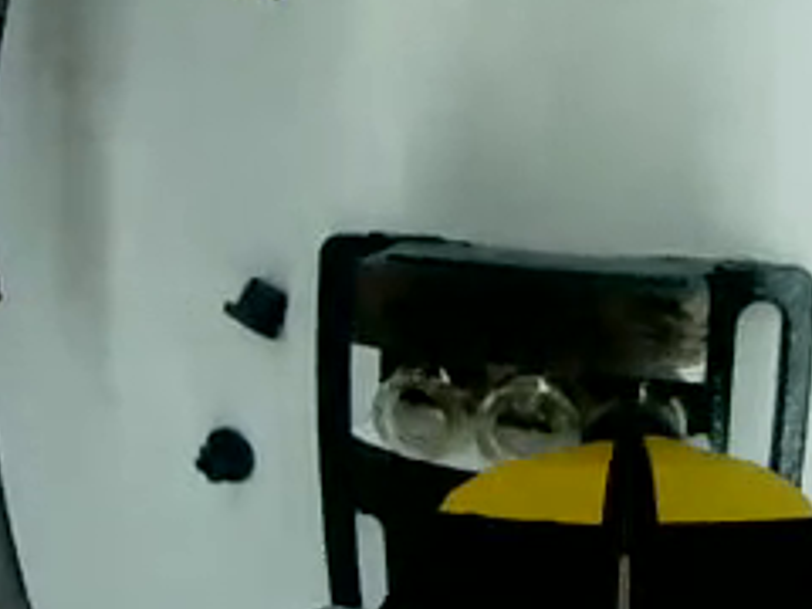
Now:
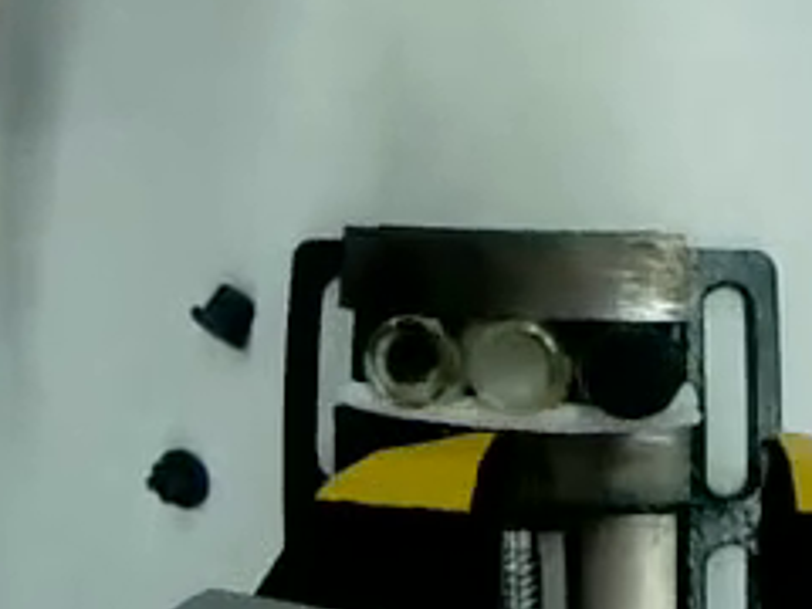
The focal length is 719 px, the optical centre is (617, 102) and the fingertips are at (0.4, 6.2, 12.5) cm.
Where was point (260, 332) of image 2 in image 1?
[292, 322]
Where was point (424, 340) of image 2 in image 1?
[434, 393]
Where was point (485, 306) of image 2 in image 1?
[501, 358]
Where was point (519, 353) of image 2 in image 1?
[529, 406]
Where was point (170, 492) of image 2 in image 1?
[219, 473]
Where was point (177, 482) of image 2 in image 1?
[224, 464]
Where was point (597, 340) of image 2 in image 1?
[609, 400]
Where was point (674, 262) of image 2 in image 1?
[694, 321]
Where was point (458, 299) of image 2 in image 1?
[474, 351]
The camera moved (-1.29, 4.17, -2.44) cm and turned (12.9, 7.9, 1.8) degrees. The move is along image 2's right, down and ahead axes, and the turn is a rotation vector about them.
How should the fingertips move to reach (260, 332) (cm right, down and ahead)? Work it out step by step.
Match in image 1: (292, 322)
Lens distortion: large, but it mostly cancels out here
Without the rotation = (292, 322) rotated by (-12.9, -7.9, -1.8) degrees = (129, 558)
Disparity in y = 558 − 332 = 226 px
Pixels from centre = 558 − 102 = 456 px
Depth = (focal length × move down − pixels from centre × move ahead) / disparity = (719 × 4.17 − 456 × (-2.44)) / 226 = (2998.23 − (-1112.64)) / 226 = 4110.87 / 226 = 18.2 cm
Right of the camera ≈ -10.3 cm
Down from the camera ≈ 6.7 cm
From the fingertips = (right, down, depth) − fingertips = (-10.3, 6.7, 18.2) − (0.4, 6.2, 12.5) = (-10.7, 0.5, 5.7) cm
Between the fingers? no
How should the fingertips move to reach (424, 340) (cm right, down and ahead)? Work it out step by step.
Match in image 1: (434, 393)
Lens distortion: large, but it mostly cancels out here
Without the rotation = (434, 393) rotated by (-12.9, -7.9, -1.8) degrees = (304, 635)
Disparity in y = 635 − 340 = 295 px
Pixels from centre = 635 − 102 = 533 px
Depth = (focal length × move down − pixels from centre × move ahead) / disparity = (719 × 4.17 − 533 × (-2.44)) / 295 = (2998.23 − (-1300.52)) / 295 = 4298.75 / 295 = 14.6 cm
Right of the camera ≈ -4.2 cm
Down from the camera ≈ 5.1 cm
From the fingertips = (right, down, depth) − fingertips = (-4.2, 5.1, 14.6) − (0.4, 6.2, 12.5) = (-4.6, -1.1, 2.1) cm
Between the fingers? no
